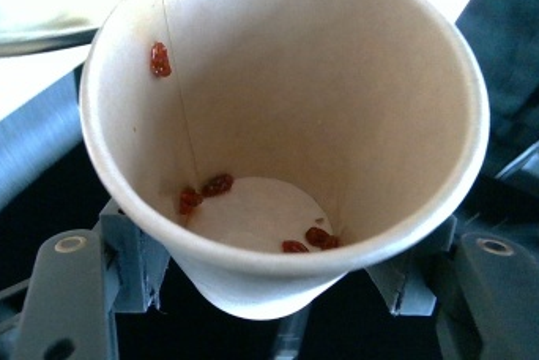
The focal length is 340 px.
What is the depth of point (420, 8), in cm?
7.1
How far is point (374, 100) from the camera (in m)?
0.089
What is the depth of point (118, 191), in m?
0.051
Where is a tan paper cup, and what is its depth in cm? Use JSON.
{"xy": [290, 67], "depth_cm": 10.2}
